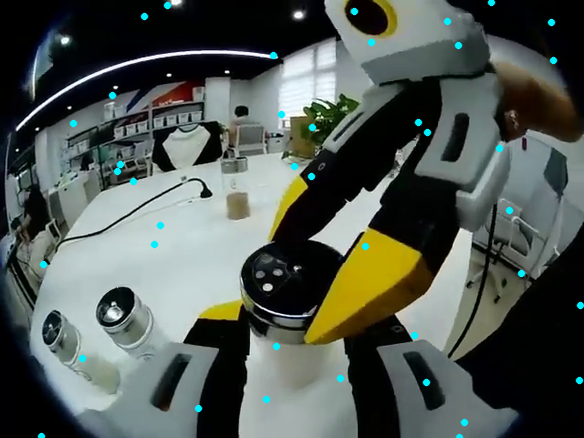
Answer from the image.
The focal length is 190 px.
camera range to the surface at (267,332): 8.0 cm
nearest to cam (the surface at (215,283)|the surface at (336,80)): the surface at (215,283)
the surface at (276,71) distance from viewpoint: 353.4 cm
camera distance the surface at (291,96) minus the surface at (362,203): 291.4 cm
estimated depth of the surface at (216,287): 21.7 cm
